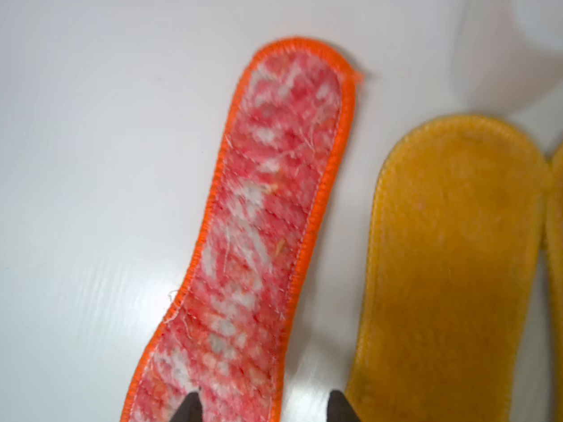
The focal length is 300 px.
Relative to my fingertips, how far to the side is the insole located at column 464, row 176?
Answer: Right by 7.6 centimeters.
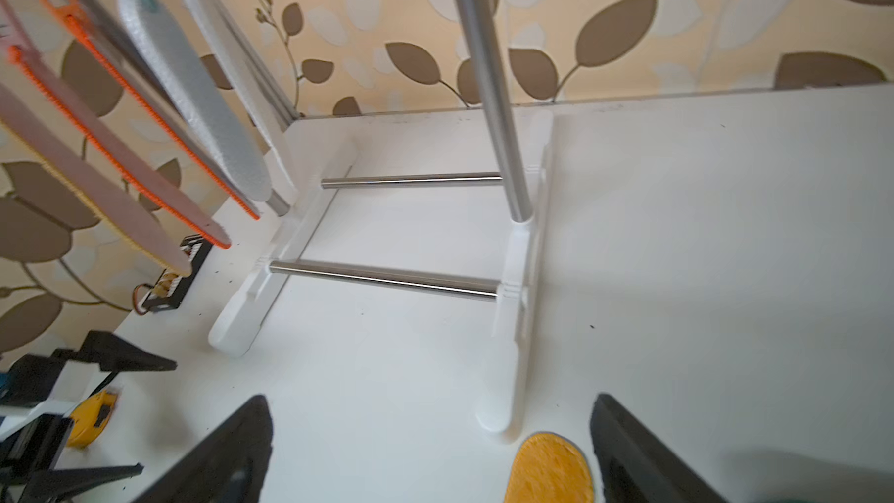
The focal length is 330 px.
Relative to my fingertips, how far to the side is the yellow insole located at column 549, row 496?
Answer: Right by 9.2 centimeters.
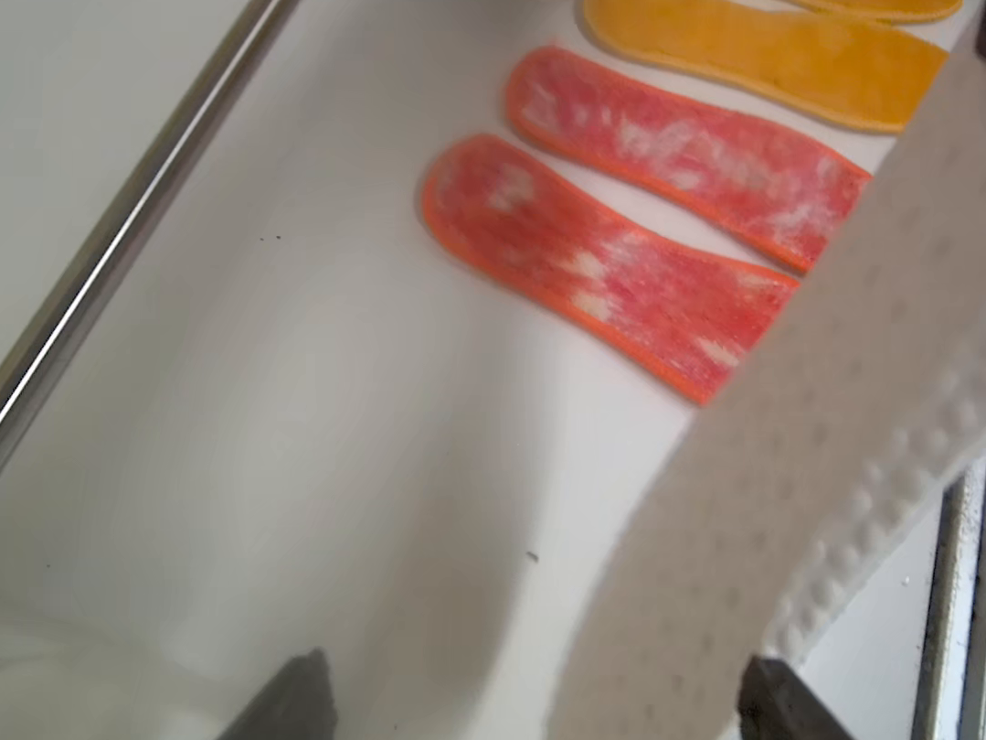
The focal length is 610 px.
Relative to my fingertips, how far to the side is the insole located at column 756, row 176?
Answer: Right by 10.9 centimeters.
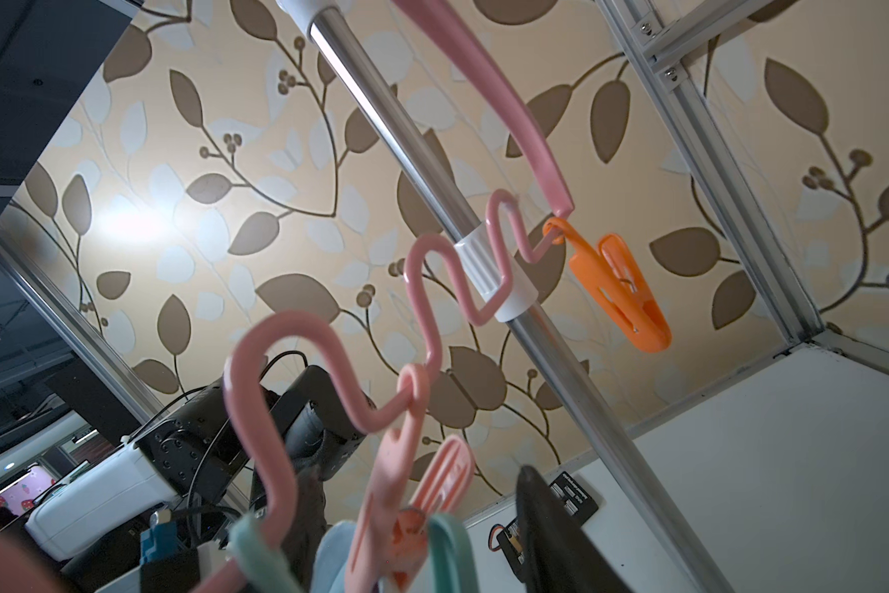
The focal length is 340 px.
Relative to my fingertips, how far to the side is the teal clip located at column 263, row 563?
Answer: Left by 3.0 centimeters.
